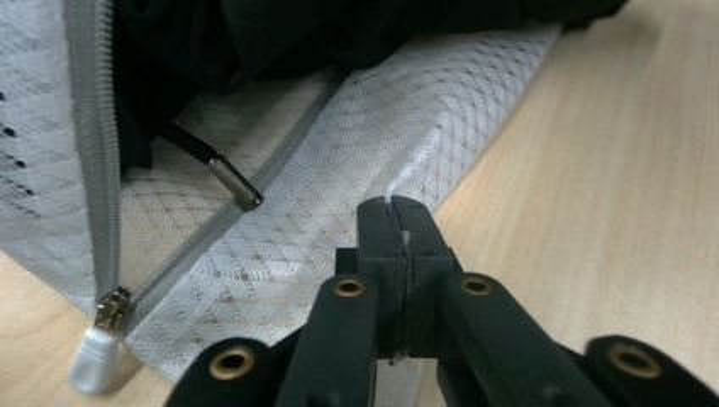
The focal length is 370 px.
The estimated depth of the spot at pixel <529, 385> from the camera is 1.9 inches.
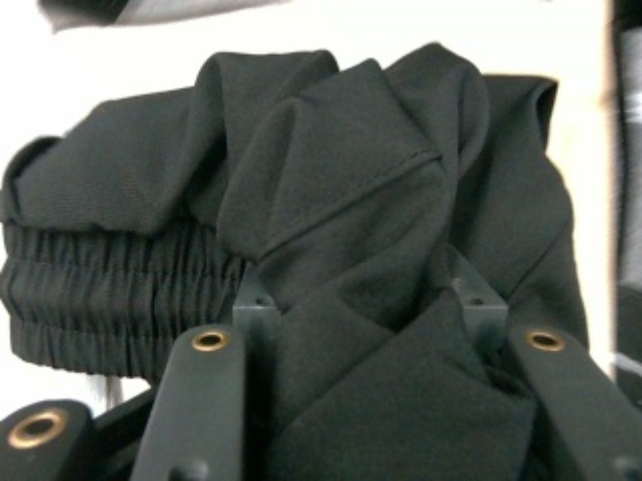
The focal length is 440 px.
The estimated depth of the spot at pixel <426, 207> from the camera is 3.5 inches.
